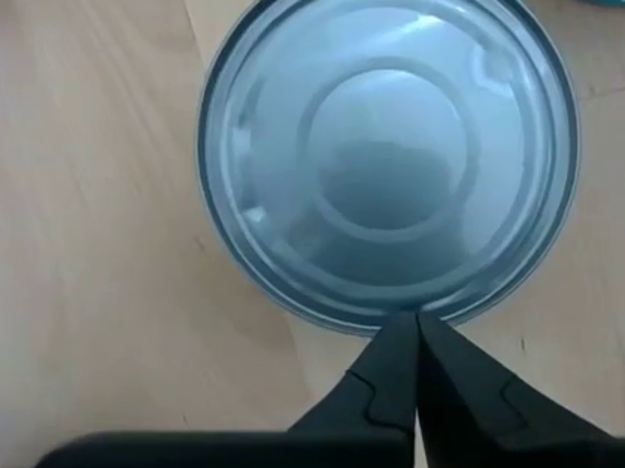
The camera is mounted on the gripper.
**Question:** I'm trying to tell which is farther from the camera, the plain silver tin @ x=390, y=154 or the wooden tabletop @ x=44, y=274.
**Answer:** The wooden tabletop.

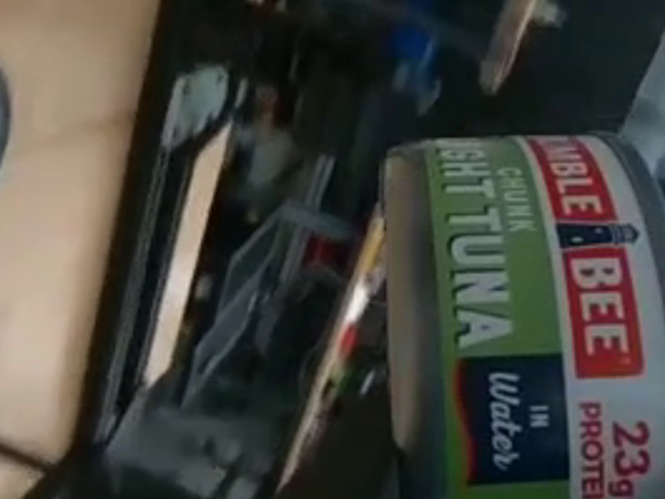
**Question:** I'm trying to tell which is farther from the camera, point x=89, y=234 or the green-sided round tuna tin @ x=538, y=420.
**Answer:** Point x=89, y=234.

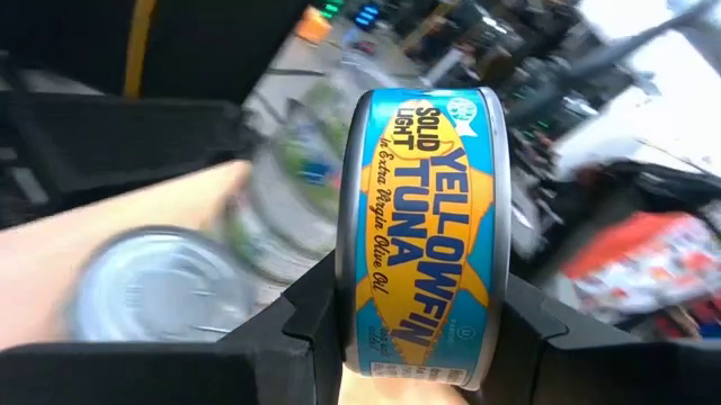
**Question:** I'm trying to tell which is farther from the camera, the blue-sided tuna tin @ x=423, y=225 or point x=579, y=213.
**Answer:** Point x=579, y=213.

